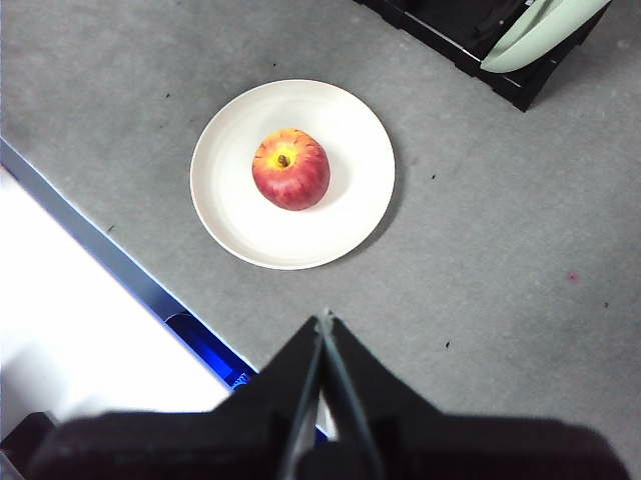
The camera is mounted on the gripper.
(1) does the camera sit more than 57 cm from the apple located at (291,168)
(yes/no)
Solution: no
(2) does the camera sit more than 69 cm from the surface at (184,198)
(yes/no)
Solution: no
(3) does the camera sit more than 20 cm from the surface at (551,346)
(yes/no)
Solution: yes
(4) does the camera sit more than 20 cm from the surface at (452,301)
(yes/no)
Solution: yes
